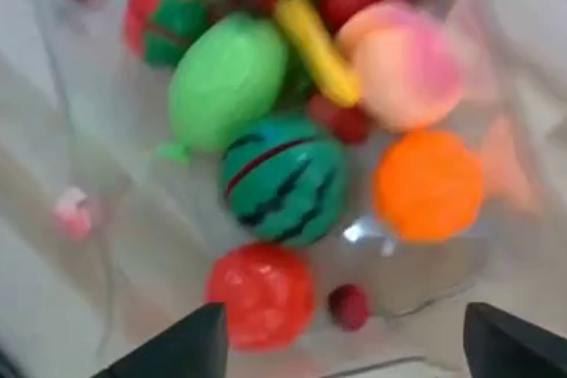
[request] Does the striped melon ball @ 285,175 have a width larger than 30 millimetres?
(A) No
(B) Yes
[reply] B
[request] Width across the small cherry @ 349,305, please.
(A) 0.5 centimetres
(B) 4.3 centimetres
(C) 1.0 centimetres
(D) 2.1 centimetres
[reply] D
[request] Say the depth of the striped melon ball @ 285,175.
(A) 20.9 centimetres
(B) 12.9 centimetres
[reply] A
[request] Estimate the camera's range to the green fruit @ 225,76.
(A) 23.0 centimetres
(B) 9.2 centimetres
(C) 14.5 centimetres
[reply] A
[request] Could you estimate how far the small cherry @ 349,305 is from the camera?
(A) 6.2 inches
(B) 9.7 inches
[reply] B
